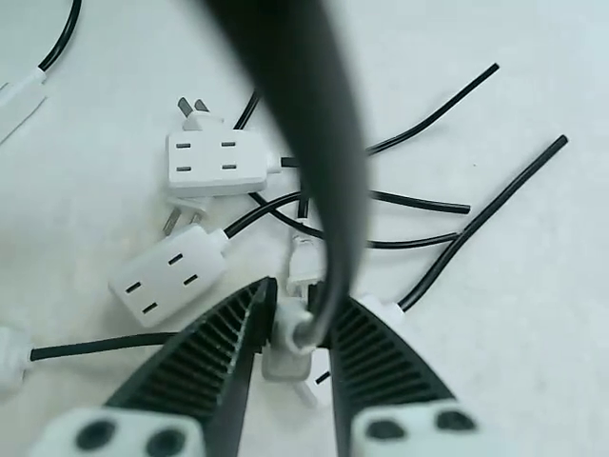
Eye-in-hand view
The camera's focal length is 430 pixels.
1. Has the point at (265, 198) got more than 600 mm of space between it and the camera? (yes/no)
no
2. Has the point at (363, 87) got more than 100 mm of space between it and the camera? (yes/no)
yes
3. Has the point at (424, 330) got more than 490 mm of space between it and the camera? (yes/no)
no
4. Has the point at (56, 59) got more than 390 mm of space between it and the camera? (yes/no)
no
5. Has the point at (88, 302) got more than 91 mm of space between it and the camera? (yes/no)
yes
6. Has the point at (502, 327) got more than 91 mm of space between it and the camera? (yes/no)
yes
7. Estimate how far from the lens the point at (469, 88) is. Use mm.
238 mm
